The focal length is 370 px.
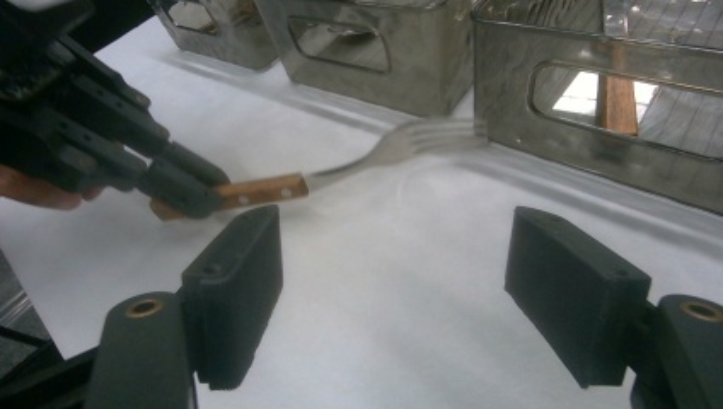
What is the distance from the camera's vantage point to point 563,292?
7.9 cm

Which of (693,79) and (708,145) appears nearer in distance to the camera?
(693,79)

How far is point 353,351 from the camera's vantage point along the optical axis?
0.17 m

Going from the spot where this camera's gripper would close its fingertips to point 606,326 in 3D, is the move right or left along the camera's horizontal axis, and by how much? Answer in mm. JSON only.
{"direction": "right", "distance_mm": 37}

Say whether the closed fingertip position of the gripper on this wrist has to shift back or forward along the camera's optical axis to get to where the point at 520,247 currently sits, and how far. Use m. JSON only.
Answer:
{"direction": "back", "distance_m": 0.018}

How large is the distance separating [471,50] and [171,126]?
24.8cm

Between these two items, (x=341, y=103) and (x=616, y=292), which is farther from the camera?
(x=341, y=103)

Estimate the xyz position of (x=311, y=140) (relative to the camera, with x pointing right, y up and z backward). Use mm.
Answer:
(-36, 46, -265)

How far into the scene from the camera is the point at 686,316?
61 millimetres

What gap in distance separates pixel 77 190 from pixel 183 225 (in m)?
0.08

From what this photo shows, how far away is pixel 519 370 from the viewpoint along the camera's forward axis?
0.15 metres

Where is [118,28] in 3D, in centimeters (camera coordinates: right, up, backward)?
(-33.7, 24.5, -51.0)

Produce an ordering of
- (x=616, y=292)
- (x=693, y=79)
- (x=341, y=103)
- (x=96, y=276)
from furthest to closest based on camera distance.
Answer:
(x=341, y=103) > (x=96, y=276) > (x=693, y=79) > (x=616, y=292)

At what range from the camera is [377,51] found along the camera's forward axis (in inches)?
12.10

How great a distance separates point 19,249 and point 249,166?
0.17 meters

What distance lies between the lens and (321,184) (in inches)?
9.26

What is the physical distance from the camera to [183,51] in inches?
15.77

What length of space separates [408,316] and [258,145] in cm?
17.1

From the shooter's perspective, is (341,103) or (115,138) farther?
(341,103)

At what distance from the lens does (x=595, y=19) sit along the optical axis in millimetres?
273

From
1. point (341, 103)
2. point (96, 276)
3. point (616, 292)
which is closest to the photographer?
point (616, 292)

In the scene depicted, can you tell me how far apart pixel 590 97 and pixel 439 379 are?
190 mm

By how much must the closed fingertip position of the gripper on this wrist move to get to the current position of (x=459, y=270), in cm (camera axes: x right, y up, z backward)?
(3.9, -2.6, -6.9)

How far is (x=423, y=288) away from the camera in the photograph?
17.9cm

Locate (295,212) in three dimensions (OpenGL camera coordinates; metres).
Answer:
(-0.040, -0.005, -0.227)

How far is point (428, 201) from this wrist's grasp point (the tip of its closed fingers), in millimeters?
102

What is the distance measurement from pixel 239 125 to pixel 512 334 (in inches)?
9.60
